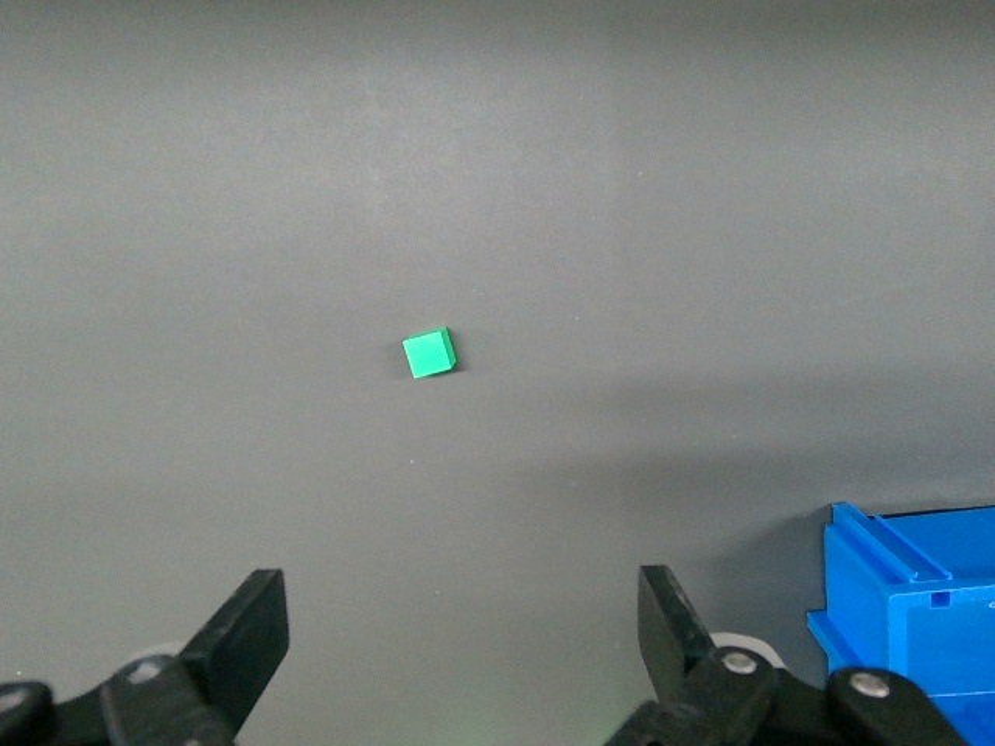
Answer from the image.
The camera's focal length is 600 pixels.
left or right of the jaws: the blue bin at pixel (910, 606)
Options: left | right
right
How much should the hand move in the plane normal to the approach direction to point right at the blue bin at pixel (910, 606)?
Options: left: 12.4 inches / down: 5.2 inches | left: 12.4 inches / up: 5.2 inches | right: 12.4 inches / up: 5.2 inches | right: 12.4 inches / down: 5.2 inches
right: 12.4 inches / down: 5.2 inches
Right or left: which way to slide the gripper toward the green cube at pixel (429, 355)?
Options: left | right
left
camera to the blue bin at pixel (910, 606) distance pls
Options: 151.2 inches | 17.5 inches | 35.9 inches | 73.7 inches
17.5 inches
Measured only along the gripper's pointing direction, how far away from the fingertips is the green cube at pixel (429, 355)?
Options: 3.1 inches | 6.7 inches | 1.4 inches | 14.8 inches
14.8 inches
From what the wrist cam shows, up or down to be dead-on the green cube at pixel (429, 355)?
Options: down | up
up
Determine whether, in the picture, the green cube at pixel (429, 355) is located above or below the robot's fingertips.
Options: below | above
above
